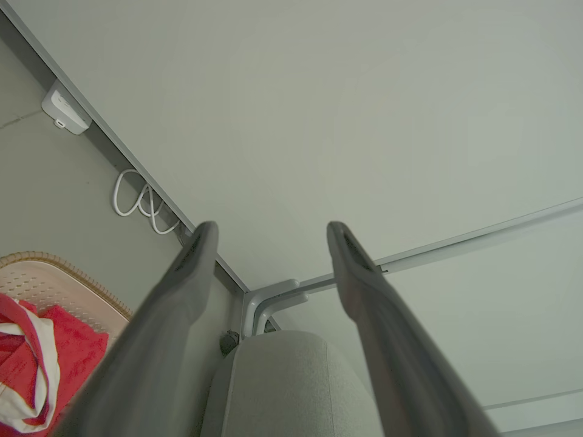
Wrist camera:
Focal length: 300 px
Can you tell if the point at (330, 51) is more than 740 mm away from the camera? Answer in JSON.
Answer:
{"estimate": false}
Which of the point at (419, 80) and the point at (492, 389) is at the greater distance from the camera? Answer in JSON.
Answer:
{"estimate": "point at (492, 389)"}
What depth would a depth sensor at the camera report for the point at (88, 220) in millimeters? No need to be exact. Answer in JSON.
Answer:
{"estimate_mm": 593}
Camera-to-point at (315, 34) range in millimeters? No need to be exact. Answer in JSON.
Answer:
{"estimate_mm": 517}
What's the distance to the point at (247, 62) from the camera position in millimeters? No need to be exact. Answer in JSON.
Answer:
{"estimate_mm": 544}
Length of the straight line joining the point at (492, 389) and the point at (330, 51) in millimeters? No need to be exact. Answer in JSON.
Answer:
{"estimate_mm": 1578}
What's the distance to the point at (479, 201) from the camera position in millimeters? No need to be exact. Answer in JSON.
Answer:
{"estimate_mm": 740}
